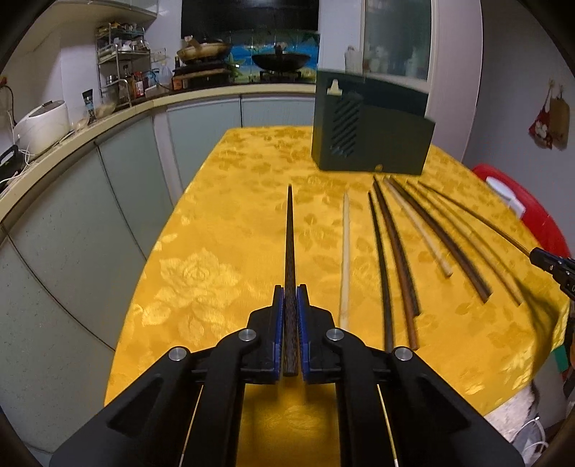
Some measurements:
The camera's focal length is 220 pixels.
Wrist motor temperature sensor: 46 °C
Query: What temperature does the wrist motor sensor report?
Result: The wrist motor sensor reports 46 °C.
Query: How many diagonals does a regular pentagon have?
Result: A regular pentagon has five diagonals.
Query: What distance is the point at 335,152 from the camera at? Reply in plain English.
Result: 0.317 m from the camera.
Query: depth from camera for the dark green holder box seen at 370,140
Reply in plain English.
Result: Close to 0.305 m.
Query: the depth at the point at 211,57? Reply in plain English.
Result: Looks like 0.815 m.
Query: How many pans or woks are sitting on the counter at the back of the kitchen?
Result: There are two pans on the back counter.
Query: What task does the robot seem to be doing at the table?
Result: Picking up chopstick-like sticks.
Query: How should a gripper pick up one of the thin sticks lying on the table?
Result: Grip it gently near its middle.
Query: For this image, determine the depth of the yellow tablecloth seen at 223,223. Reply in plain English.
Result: Estimated at 0.235 m.
